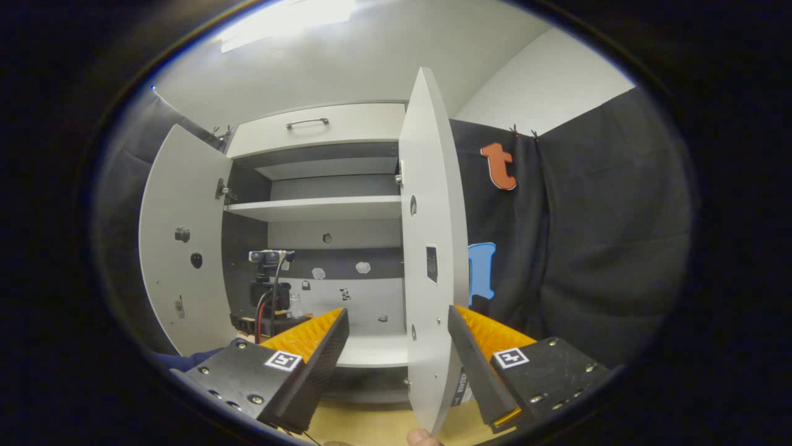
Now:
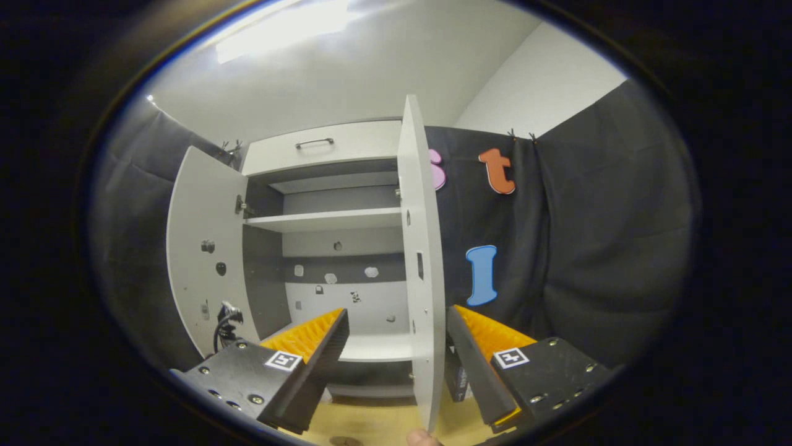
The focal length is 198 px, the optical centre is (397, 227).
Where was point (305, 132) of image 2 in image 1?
[298, 112]
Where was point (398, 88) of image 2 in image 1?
[398, 80]
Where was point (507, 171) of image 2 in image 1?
[509, 167]
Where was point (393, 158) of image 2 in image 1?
[394, 142]
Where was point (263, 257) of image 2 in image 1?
[244, 249]
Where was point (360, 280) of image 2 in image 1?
[350, 276]
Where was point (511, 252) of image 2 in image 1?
[510, 251]
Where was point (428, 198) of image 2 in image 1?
[451, 181]
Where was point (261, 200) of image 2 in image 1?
[245, 185]
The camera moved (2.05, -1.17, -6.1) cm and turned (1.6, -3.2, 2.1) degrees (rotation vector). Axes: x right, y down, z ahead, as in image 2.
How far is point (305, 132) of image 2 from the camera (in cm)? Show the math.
Same point in image 1: (298, 112)
Lens distortion: too large to triangulate
Depth ≈ 52.7 cm
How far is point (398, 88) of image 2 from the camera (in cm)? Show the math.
Same point in image 1: (398, 80)
Lens distortion: too large to triangulate
Depth ≈ 145.5 cm
